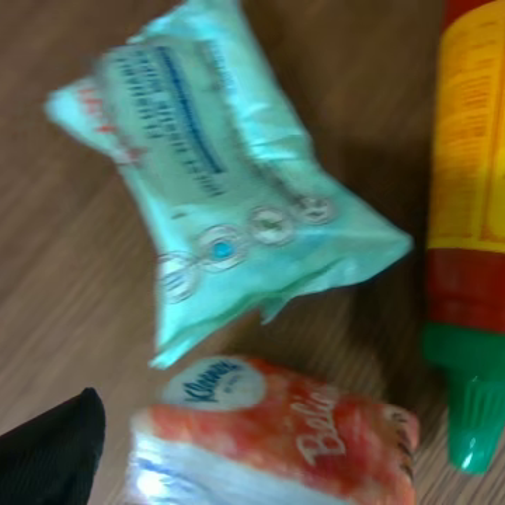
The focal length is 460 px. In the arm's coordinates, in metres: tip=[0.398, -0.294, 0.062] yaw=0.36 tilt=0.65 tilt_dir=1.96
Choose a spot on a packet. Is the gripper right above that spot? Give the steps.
Packet: at (265, 233)
Where the gripper would land: (326, 391)
Gap right in the image ≈ -0.017 m
Gap up in the image ≈ 0.047 m
Image right, in the arm's axes = (cos(yaw), sin(yaw)) = (cos(0.36), sin(0.36)) = (0.936, 0.352)
Image up, in the arm's axes = (-sin(yaw), cos(yaw)) = (-0.352, 0.936)
Move = gap right × image right + gap up × image up = -0.017 × (0.936, 0.352) + 0.047 × (-0.352, 0.936) = (-0.032, 0.038) m
New position = tip + move = (0.398, -0.294) + (-0.032, 0.038) = (0.366, -0.256) m
Distance to move = √((-0.032)² + 0.038²) = 0.050 m
Lined up (within 0.02 m)? 0.050 ≥ 0.02, so no
